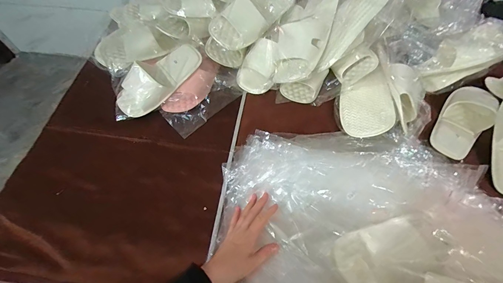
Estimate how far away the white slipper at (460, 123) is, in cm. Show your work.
Edge pixels: (482, 89), (445, 155)
Physical size across the line of sight ~ 17.5 cm
Size in pixels = sqrt((482 - 445)**2 + (155 - 89)**2) = 76 px
Focal length ~ 260 px
Distance = focal length * physical size / size in pixels = 260 * 17.5 / 76 = 59.9 cm
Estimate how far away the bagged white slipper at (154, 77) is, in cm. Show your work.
Edge pixels: (190, 44), (122, 112)
Physical size across the line of sight ~ 23.7 cm
Size in pixels = sqrt((190 - 122)**2 + (112 - 44)**2) = 96 px
Distance = focal length * physical size / size in pixels = 260 * 23.7 / 96 = 64.2 cm
